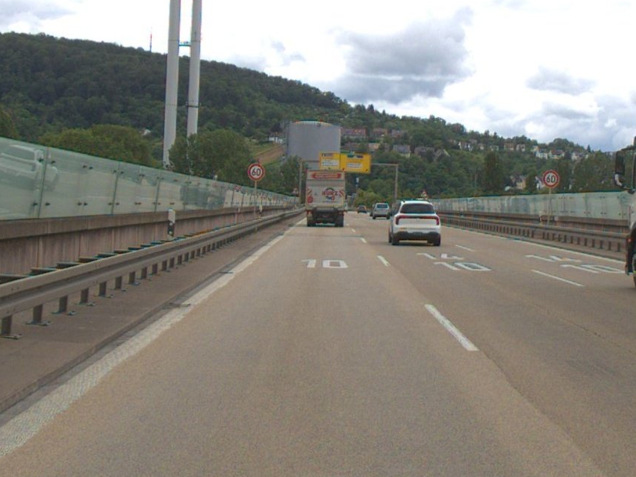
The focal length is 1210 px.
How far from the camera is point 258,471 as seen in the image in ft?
23.1

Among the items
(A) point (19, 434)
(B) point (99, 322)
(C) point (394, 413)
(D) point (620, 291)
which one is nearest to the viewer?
(A) point (19, 434)

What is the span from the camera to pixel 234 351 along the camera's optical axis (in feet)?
41.6

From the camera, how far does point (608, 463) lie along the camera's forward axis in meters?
7.28

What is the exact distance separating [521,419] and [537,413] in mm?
261

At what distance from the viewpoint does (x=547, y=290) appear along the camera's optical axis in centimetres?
2275

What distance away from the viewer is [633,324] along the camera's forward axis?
1633 centimetres

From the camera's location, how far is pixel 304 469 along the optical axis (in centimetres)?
699

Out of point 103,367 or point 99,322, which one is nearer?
point 103,367

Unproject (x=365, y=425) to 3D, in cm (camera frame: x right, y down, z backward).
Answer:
(34, 126, -853)

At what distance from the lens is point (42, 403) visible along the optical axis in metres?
9.18

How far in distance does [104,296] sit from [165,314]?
130 cm

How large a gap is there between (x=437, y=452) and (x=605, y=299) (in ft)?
45.2

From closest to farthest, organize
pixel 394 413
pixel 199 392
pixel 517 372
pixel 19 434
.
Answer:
pixel 19 434
pixel 394 413
pixel 199 392
pixel 517 372

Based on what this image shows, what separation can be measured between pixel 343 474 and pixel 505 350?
6.35 metres

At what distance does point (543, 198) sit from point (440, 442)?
47.4 metres

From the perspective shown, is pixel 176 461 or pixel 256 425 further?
pixel 256 425

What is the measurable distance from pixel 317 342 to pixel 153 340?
1.85m

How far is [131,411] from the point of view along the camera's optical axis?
892 cm

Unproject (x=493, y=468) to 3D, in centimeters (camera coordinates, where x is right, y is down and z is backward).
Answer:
(104, 129, -710)

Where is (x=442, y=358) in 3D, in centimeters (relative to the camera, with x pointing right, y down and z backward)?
(126, 116, -1224)

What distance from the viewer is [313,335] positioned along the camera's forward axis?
47.4 ft

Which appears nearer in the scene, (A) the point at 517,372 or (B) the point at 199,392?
(B) the point at 199,392
